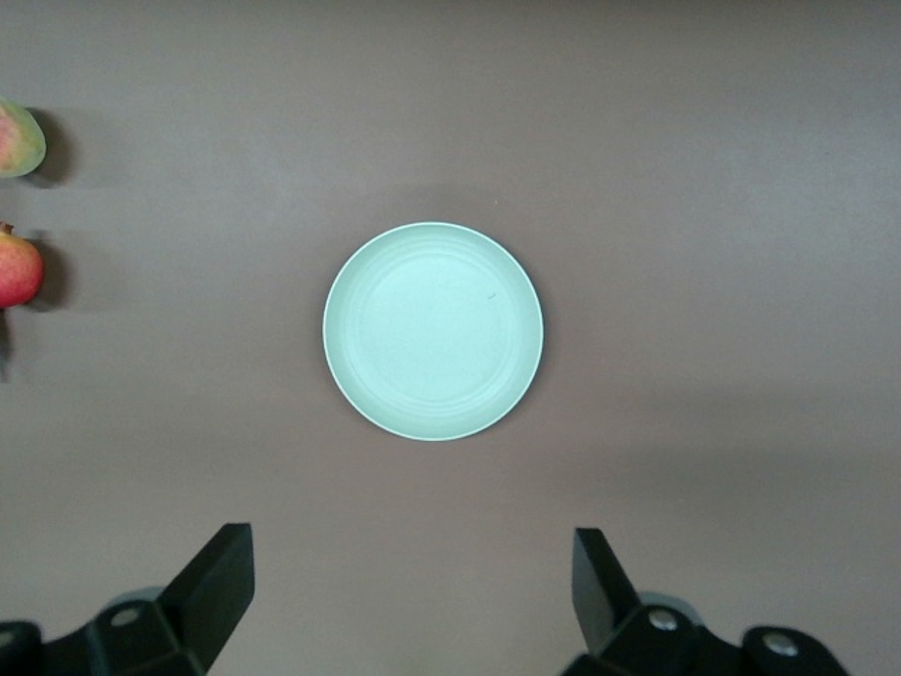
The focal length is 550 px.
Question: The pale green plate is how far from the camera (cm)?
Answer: 57.8

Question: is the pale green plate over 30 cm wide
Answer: no

